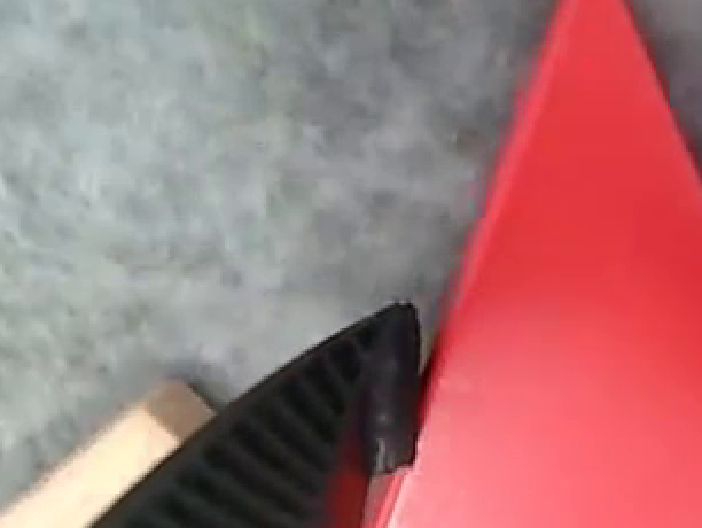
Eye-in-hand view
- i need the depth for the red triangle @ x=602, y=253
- I'd say 4.3in.
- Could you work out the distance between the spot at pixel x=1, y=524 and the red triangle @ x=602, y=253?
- They're about 3.6in apart.
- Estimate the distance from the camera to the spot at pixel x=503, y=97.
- The depth is 4.4in.
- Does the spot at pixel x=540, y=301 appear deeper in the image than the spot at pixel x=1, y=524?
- no
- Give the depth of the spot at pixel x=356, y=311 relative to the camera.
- Roughly 5.2in.
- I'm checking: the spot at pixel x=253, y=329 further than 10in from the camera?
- no
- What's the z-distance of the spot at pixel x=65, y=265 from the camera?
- I'd say 5.5in.
